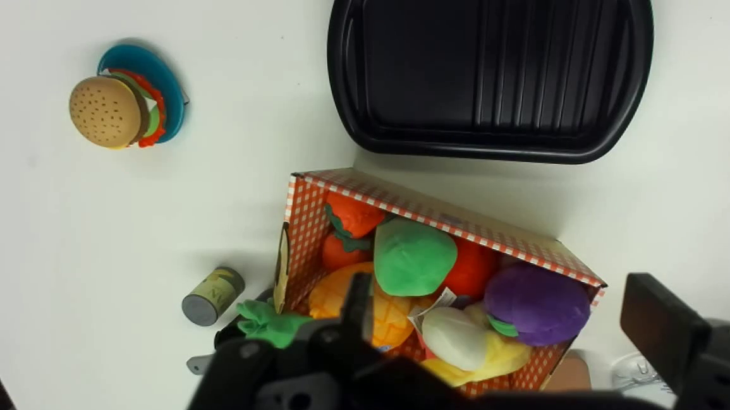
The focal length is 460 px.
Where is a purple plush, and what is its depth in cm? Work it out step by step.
Position in the image: (537, 305)
Opposite edges: (485, 289), (585, 324)
Span in the image = √((585 - 485)² + (324 - 289)²) = 106 px
Physical span ≈ 8.2 cm
Distance from the camera = focal length · physical span / span in the image = 460 · 8.2 / 106 = 35.6 cm
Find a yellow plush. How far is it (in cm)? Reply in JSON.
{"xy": [480, 362], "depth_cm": 38.6}
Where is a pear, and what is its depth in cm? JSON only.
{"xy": [413, 258], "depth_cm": 35.5}
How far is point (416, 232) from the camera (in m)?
0.361
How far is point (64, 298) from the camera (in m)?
0.645
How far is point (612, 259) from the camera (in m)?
0.458
